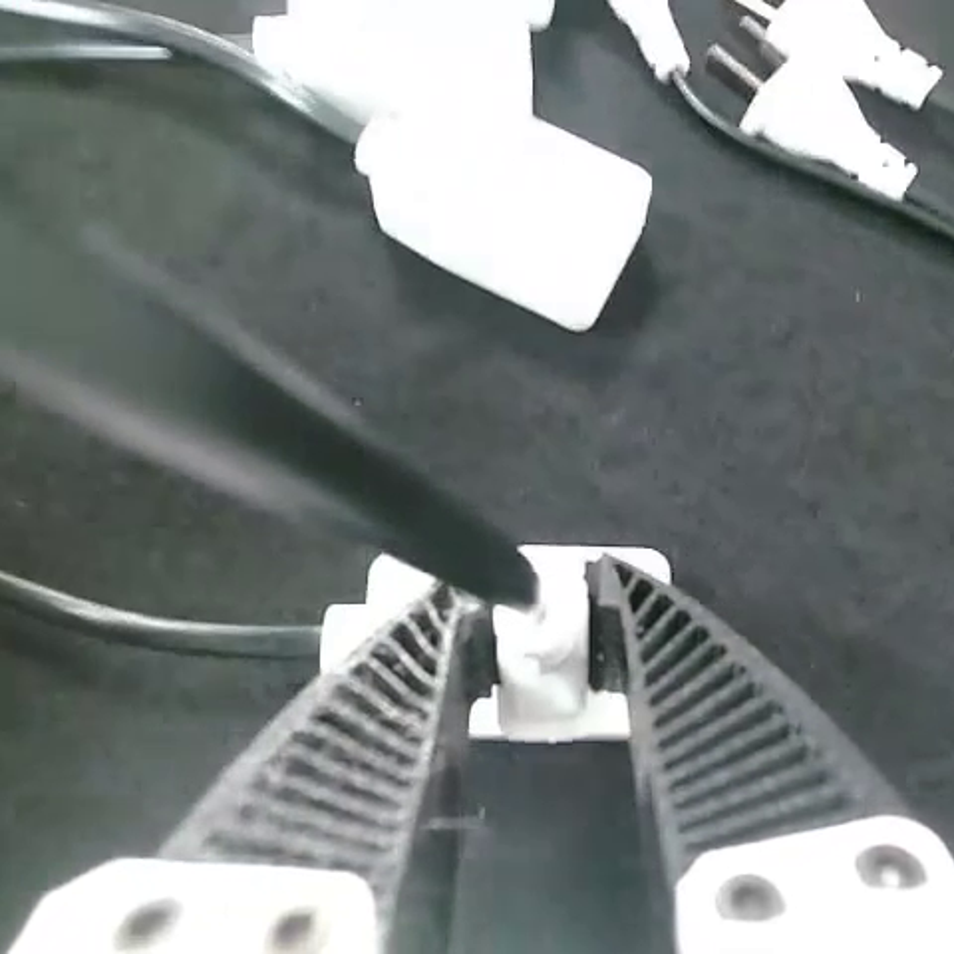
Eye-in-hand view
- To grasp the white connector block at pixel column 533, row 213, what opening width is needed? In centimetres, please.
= 3.4
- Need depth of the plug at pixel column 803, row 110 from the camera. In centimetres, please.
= 19.9
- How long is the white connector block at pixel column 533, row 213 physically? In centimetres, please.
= 5.7
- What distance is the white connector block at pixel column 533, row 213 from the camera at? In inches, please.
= 6.7
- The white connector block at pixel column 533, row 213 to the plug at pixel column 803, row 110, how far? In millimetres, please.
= 71
